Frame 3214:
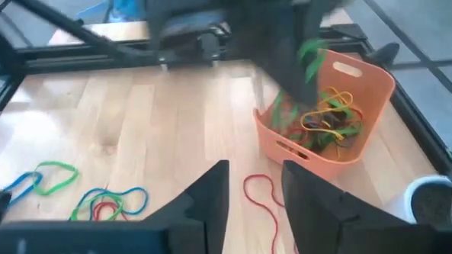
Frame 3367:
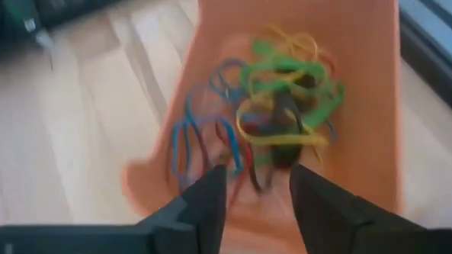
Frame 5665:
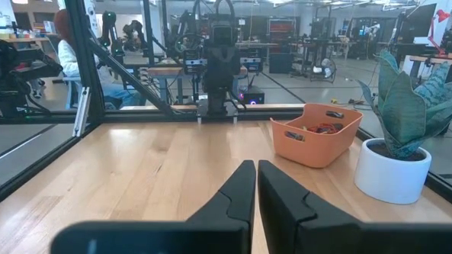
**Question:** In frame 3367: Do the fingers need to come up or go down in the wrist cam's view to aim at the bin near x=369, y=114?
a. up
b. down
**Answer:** a

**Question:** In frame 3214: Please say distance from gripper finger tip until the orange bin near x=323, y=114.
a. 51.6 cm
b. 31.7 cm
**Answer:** b

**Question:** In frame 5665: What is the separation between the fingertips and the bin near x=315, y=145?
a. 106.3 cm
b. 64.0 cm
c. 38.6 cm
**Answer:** c

